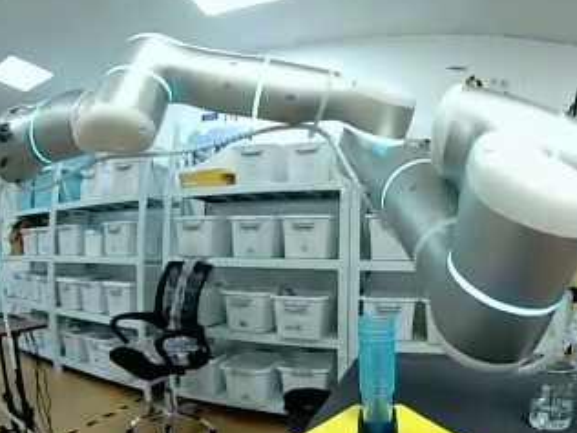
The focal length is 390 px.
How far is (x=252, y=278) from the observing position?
2.567 meters

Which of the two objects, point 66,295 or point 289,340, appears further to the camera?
point 66,295

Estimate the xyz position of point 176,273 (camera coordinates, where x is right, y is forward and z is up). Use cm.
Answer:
(-65.8, 215.1, -30.4)

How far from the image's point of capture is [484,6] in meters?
2.030

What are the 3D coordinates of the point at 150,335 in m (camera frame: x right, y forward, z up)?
(-0.945, 2.361, -0.736)

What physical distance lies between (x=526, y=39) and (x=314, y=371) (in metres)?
2.717

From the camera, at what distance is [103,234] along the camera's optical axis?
2.684 meters

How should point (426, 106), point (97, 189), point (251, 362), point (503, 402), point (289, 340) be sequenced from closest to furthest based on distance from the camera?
point (503, 402)
point (289, 340)
point (251, 362)
point (426, 106)
point (97, 189)

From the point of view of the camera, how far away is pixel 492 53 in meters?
2.314

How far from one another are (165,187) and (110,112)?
208.0 centimetres

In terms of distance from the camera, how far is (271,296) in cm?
204.7

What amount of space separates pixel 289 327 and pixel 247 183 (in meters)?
0.848

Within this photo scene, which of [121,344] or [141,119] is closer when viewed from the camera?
[141,119]

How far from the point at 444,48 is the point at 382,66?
473mm

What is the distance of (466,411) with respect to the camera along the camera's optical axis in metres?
0.432

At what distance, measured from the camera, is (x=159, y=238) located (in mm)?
2641

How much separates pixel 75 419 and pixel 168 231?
134.7 centimetres

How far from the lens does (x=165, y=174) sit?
8.658ft

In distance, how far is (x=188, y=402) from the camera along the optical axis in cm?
233.7

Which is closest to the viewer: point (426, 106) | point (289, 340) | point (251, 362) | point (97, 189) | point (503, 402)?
point (503, 402)

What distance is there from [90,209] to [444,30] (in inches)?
121.67

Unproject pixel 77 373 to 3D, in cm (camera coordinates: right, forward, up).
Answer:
(-190.5, 277.6, -122.3)

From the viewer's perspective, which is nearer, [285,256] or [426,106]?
[285,256]
